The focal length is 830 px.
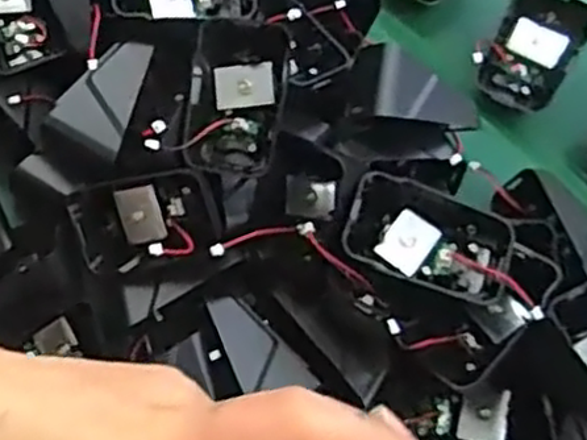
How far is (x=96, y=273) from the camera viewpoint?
1.294 feet

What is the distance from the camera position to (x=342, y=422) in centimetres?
23.8

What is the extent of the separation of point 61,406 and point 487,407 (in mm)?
224

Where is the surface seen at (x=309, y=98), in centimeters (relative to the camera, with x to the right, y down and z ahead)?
(0.8, -6.3, 42.9)

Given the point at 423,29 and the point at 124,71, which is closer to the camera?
the point at 124,71

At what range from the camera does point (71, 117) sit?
37.6 centimetres

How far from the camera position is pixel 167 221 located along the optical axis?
39.6 centimetres

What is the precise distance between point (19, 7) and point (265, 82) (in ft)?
0.452

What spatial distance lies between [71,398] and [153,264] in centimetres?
14.2

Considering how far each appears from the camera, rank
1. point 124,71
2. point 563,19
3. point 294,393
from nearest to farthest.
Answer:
1. point 294,393
2. point 124,71
3. point 563,19

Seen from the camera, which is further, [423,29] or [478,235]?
[423,29]

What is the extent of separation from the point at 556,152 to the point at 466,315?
136mm

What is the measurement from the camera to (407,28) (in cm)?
50.8

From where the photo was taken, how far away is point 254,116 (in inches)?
15.24

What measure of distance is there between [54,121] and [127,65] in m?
0.044

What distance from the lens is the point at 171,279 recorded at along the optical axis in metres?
0.393

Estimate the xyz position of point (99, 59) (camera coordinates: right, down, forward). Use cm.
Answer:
(-9.2, -7.6, 38.4)

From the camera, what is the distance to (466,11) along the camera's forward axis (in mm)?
519

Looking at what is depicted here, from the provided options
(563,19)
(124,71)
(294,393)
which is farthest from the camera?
(563,19)

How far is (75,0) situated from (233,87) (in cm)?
9.0

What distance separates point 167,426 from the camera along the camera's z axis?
0.243 m

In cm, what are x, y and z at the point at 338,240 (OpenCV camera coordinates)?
(1.9, 0.8, 37.8)
